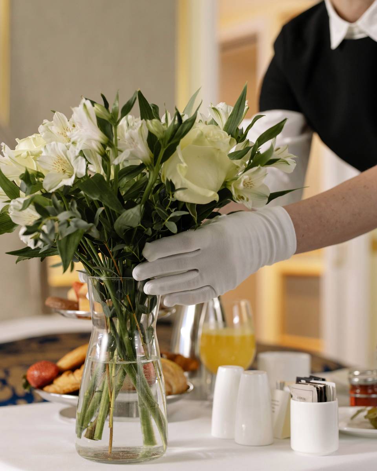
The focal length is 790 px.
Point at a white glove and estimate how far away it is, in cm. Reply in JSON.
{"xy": [216, 256], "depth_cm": 106.1}
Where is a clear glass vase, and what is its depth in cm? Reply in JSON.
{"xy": [121, 377], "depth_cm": 99.9}
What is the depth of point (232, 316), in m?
1.37
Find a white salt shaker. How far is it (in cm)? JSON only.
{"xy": [226, 400], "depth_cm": 115.3}
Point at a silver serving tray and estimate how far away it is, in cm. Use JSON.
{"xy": [75, 398], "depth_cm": 118.9}
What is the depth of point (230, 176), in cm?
98.6
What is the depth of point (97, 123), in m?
0.93
